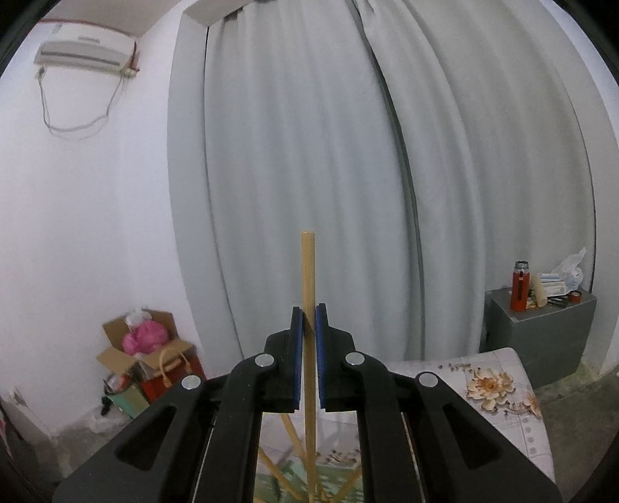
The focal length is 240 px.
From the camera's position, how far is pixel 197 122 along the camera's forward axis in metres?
1.108

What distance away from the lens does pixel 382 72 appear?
74.1cm

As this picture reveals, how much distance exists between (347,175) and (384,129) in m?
0.249

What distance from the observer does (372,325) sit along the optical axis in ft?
3.192

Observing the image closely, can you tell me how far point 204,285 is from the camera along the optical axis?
3.781ft

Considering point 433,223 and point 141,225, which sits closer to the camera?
point 433,223

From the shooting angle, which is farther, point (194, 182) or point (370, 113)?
point (194, 182)

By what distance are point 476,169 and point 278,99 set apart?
0.970 metres

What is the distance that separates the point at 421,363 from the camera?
489 mm

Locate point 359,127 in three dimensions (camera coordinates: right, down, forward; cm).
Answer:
(21.3, -52.0, 85.7)

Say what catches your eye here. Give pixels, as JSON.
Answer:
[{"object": "slender wooden chopstick", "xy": [308, 271]}]

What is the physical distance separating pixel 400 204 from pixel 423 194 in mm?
121

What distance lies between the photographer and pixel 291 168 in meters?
1.017

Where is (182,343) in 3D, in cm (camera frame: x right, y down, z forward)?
(-65.1, 46.3, 106.3)

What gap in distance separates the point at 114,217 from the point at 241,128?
3.297 ft

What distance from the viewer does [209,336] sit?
113.9 cm

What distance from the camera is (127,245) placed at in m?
1.184
